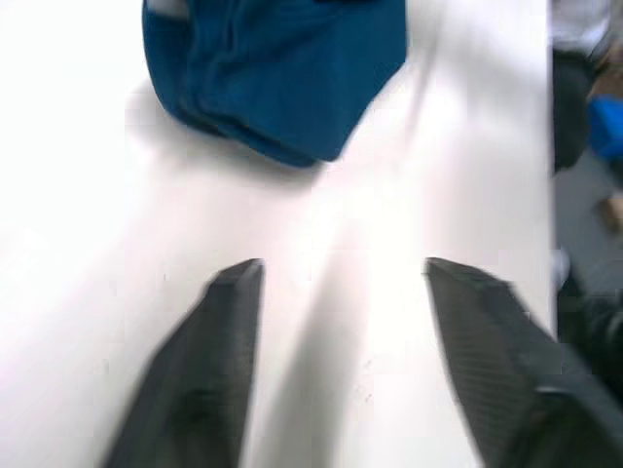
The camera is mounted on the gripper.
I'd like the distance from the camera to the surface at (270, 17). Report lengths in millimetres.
~140 millimetres
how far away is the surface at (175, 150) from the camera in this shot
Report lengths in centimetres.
~18.4 centimetres
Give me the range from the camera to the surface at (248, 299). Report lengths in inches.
~3.2 inches
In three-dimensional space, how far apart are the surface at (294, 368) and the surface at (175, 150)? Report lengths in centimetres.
~11.5 centimetres
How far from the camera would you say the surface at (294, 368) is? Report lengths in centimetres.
~14.8 centimetres
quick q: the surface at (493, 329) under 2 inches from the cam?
no
